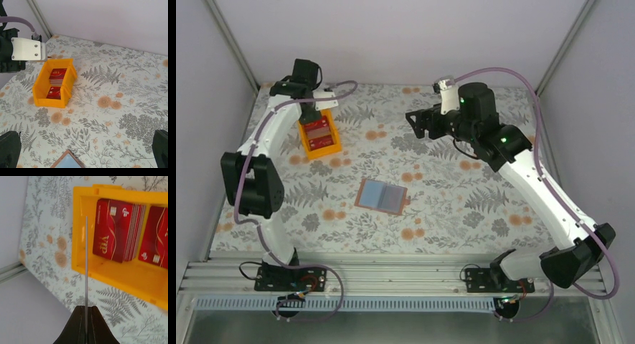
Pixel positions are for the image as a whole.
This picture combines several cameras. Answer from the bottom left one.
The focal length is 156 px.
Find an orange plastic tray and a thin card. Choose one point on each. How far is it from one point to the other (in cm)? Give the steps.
Orange plastic tray: at (146, 286), depth ≈ 19.4 cm
Thin card: at (110, 233), depth ≈ 23.0 cm
Gap across the image ≈ 8.3 cm
Depth gap = 23.0 - 19.4 = 3.6 cm
Straight-line distance = √(gap across the image² + depth gap²) = √(8.3² + 3.6²) = 9.0 cm
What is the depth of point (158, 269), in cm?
23.2
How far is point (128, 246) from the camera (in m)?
0.227
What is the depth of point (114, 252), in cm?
23.7
